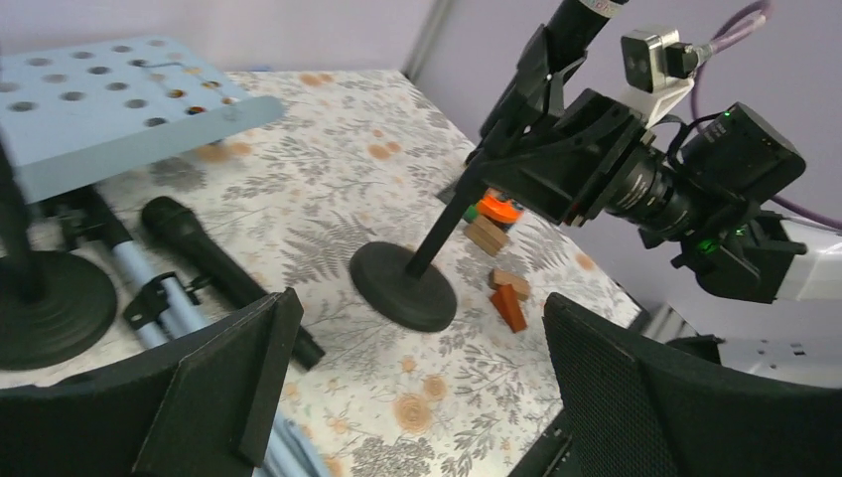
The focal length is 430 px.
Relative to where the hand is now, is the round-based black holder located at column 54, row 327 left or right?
That's left.

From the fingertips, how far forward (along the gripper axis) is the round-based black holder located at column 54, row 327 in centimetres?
8.3 centimetres.

